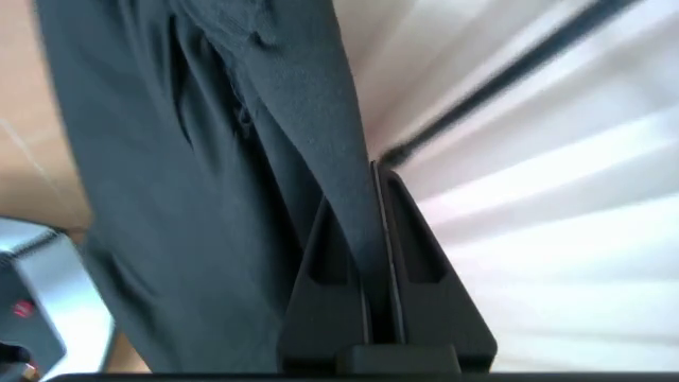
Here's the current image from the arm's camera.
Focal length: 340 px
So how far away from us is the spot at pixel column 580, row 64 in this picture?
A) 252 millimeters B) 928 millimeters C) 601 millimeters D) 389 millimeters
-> C
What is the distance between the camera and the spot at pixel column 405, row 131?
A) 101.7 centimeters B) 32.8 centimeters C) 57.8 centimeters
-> A
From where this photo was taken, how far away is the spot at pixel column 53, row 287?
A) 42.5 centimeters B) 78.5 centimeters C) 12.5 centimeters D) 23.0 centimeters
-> B
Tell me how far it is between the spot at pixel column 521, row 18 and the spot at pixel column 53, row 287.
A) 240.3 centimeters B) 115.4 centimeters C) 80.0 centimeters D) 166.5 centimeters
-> B
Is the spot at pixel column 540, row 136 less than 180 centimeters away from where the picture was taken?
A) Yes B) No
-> A
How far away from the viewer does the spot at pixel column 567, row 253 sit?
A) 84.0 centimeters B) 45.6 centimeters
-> A
